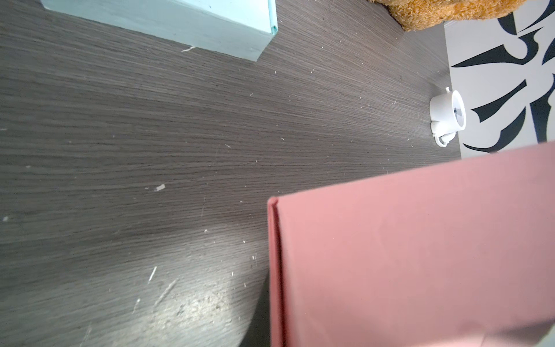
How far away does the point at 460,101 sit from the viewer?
17.67 inches

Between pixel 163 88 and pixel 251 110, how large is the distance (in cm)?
7.6

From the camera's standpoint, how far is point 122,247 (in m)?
0.132

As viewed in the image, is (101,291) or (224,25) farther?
(224,25)

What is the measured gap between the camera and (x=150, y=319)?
0.446 feet

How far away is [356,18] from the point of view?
1.045 feet

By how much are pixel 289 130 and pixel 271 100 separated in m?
0.036

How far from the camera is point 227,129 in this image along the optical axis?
0.592 feet

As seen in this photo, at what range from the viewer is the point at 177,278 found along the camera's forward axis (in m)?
0.147

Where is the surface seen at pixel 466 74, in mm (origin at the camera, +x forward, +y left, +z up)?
(577, -539, 252)

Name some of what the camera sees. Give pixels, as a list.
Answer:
- pink wall (421,255)

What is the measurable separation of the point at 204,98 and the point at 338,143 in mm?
173

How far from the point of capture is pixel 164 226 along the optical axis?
0.146m

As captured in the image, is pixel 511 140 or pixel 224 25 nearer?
pixel 224 25

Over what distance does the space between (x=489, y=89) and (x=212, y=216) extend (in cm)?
76.7

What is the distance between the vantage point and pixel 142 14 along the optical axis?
13.6 cm

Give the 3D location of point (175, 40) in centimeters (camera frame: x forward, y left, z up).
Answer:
(16.3, 9.2, 9.8)
